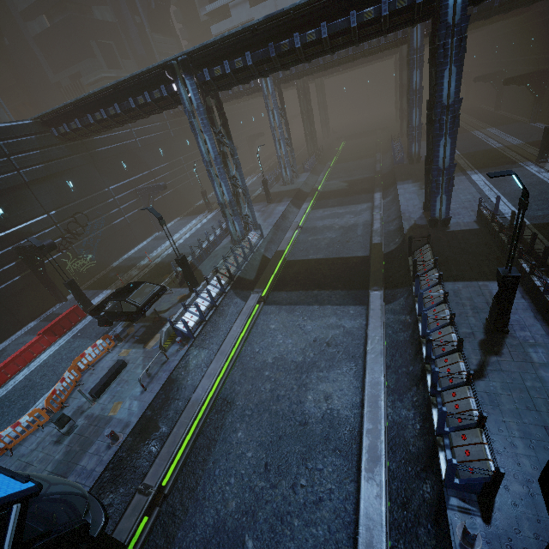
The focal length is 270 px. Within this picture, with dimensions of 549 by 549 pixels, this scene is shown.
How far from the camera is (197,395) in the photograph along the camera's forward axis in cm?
1111

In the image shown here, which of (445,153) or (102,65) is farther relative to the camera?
(102,65)

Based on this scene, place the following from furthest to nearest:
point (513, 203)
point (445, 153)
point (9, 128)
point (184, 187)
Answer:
point (184, 187) → point (9, 128) → point (513, 203) → point (445, 153)

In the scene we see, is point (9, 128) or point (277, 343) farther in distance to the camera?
point (9, 128)

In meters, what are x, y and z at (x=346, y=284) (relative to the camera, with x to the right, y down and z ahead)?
(4.23, 0.58, 16.02)

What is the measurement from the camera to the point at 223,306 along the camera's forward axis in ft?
52.0

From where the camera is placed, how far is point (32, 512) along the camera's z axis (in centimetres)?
648

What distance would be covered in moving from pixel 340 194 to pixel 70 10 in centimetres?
4597

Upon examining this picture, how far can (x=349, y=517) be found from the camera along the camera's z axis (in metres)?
7.42

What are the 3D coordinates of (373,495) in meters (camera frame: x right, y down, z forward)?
(2.57, 5.72, 7.11)

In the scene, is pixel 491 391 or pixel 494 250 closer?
pixel 491 391

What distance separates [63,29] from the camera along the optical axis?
38.7m

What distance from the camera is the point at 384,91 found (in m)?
72.1

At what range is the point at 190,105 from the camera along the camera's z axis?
1694 centimetres

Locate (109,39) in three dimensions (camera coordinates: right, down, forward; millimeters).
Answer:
(-25717, -36671, 42750)

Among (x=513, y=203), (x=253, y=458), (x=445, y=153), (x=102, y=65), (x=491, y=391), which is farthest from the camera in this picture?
(x=102, y=65)

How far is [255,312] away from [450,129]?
13.8m

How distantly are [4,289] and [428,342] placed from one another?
24756 millimetres

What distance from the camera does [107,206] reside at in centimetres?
2522

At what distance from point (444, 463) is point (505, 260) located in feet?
33.3

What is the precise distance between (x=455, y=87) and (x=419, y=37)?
1531 centimetres

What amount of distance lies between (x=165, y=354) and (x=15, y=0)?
58.6 meters

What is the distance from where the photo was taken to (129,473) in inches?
372
